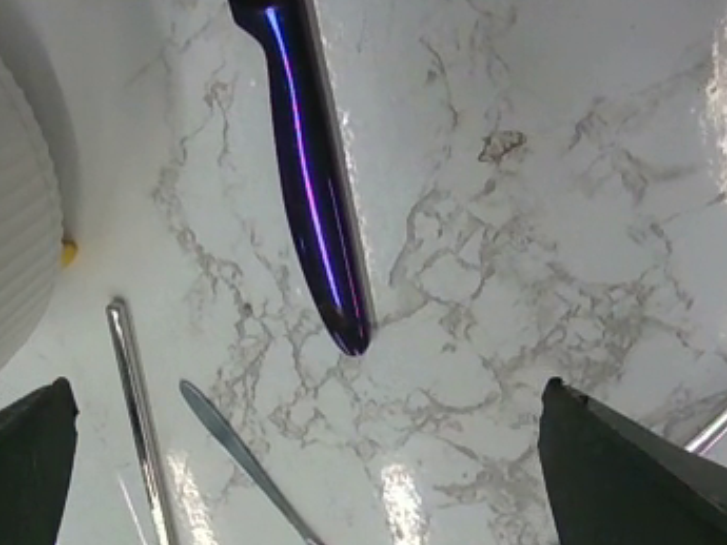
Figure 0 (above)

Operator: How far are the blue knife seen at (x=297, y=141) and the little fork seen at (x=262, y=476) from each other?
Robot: 5.1in
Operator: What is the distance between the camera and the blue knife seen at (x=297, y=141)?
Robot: 8.9in
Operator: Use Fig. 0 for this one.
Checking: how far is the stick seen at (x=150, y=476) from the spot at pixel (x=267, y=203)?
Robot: 5.0in
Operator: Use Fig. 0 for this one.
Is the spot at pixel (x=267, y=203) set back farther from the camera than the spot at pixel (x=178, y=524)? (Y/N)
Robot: N
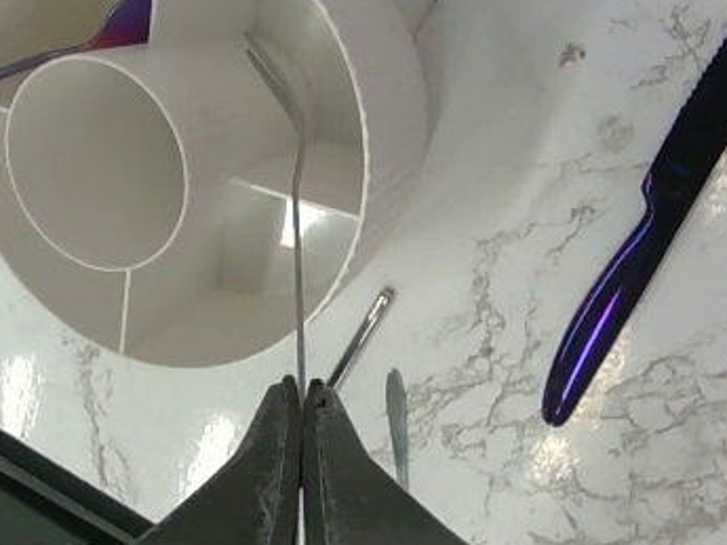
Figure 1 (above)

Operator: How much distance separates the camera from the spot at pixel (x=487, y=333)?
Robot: 13.3in
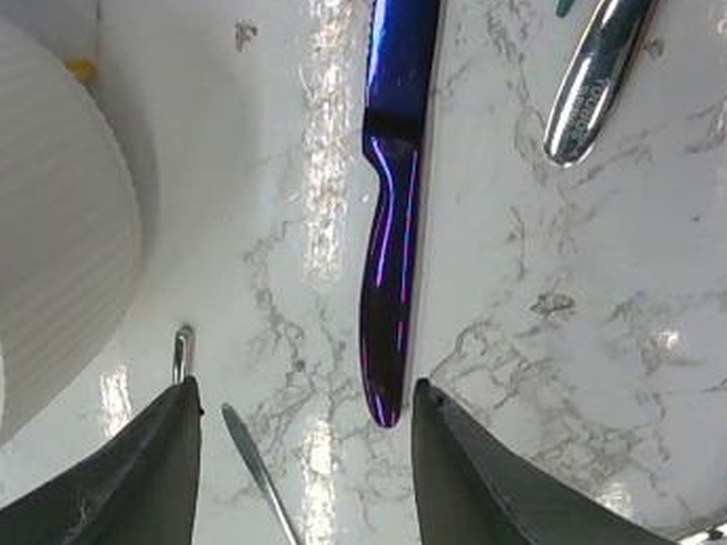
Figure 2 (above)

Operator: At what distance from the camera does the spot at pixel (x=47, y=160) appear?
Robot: 9.0in
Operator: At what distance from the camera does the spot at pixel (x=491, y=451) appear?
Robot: 4.4in
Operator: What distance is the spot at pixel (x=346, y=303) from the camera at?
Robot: 11.3in
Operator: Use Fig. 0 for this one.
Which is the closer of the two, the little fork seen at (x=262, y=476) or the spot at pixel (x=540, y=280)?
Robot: The spot at pixel (x=540, y=280)
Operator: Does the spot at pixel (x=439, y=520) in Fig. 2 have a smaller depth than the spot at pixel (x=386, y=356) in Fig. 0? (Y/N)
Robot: Y
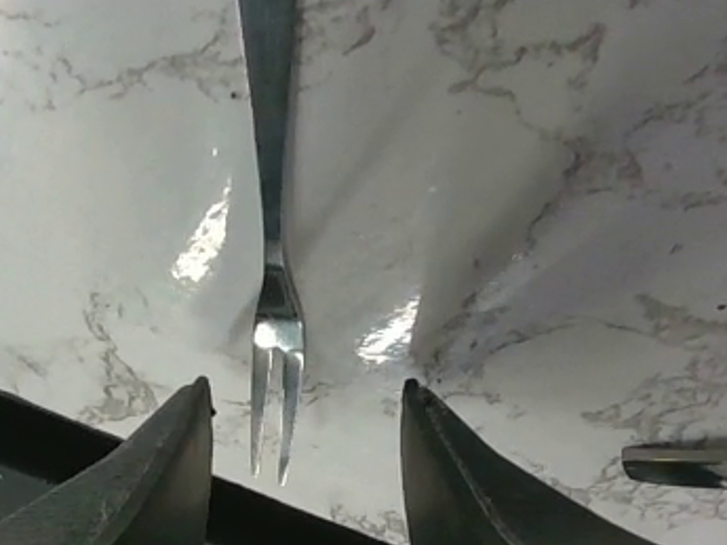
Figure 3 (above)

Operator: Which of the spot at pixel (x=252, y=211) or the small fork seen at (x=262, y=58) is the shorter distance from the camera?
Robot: The small fork seen at (x=262, y=58)
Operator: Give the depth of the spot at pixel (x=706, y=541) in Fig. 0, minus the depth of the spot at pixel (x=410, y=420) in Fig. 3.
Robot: -1.7in
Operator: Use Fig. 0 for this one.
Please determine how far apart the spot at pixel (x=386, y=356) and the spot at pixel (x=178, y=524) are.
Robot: 4.9in
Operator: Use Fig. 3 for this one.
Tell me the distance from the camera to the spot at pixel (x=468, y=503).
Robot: 3.6in
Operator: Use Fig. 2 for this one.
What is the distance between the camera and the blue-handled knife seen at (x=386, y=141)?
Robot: 9.9in
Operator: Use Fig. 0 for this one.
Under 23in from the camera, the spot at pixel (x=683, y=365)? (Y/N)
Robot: Y
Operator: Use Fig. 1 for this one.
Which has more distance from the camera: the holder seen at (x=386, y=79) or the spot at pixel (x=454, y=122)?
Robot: The spot at pixel (x=454, y=122)
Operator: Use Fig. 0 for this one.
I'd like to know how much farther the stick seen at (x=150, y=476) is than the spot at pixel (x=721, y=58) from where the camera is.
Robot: 4.3in
